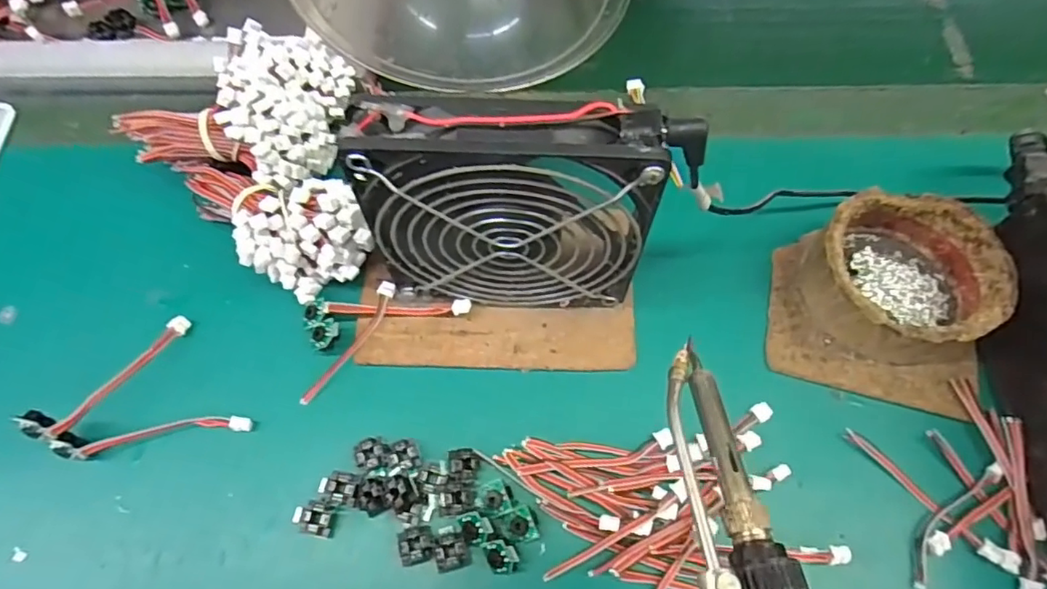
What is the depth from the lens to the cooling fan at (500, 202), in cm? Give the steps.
Opposite edges: (338, 150), (704, 161)
True span across the view ≈ 16.2 cm
Apparent span = √((704 − 338)² + (161 − 150)²) = 366 px
Focal length ≈ 570 px
Distance from the camera = focal length × true span ÷ apparent span = 570 × 16.2 ÷ 366 = 25.2 cm
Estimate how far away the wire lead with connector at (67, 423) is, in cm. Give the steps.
Opposite edges: (24, 432), (192, 325)
True span across the view ≈ 9.7 cm
Apparent span = √((192 − 24)² + (432 − 325)²) = 199 px
Distance from the camera = focal length × true span ÷ apparent span = 570 × 9.7 ÷ 199 = 27.8 cm
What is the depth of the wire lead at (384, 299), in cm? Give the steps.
Opposite edges: (391, 282), (308, 404)
True span across the view ≈ 7.6 cm
Apparent span = √((391 − 308)² + (404 − 282)²) = 148 px
Distance from the camera = focal length × true span ÷ apparent span = 570 × 7.6 ÷ 148 = 29.3 cm
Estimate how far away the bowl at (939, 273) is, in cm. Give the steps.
Opposite edges: (828, 266), (1015, 266)
True span across the view ≈ 9.5 cm
Apparent span = 1015 − 828 = 187 px
Distance from the camera = focal length × true span ÷ apparent span = 570 × 9.5 ÷ 187 = 29.0 cm
